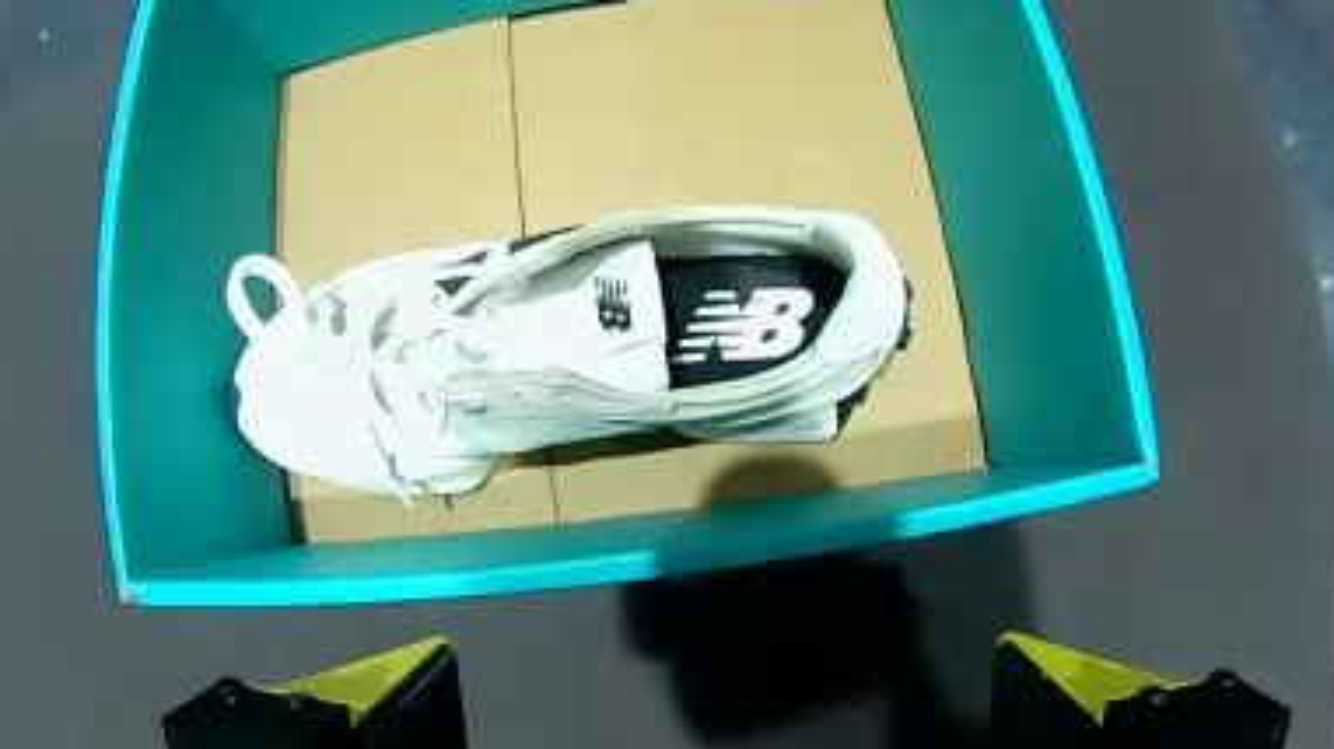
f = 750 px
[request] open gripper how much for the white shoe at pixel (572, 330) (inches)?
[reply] 3.0 inches or so.
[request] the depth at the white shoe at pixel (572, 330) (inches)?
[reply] About 9.9 inches from the camera.
